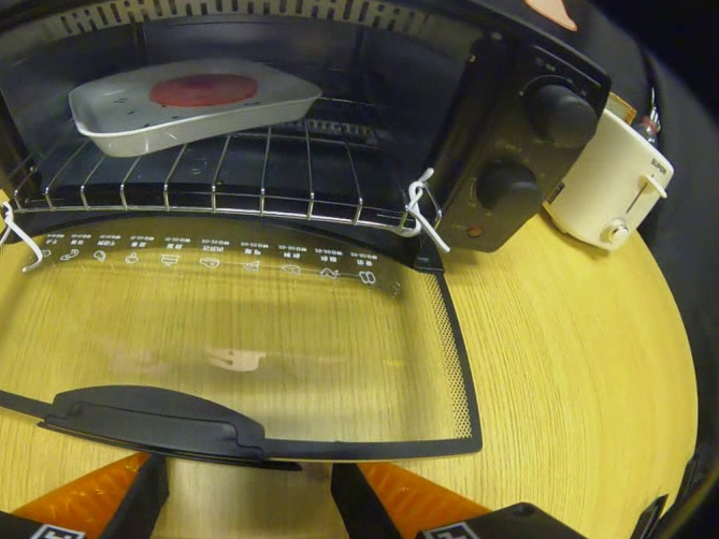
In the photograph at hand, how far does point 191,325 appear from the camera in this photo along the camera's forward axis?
0.16 meters

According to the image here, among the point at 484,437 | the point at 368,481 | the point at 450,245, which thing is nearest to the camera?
the point at 368,481

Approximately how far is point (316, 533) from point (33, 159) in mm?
295

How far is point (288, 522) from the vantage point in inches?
4.19

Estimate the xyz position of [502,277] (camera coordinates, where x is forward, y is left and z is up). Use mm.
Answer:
(255, -114, -3)

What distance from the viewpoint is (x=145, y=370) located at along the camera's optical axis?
135 mm

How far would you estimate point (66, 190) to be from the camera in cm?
15.2

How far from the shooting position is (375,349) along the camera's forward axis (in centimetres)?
17.9

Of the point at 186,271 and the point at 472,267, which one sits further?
the point at 472,267

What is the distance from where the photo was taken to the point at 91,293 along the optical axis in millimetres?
154

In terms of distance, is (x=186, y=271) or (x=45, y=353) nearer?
(x=45, y=353)

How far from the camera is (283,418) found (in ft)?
0.46

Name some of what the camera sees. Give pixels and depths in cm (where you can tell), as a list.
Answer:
- worktop (578, 370)
- oven door (213, 349): 15.4 cm
- pale tray (191, 113)
- wire rack (223, 183)
- white toaster (609, 187)
- toaster oven (503, 134): 15.9 cm

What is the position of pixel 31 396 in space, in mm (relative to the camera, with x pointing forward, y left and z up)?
(101, 157, -70)

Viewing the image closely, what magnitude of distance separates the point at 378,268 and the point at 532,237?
19.3cm

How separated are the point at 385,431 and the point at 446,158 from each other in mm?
161

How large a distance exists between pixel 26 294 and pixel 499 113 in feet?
0.97

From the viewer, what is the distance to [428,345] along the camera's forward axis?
0.623 feet
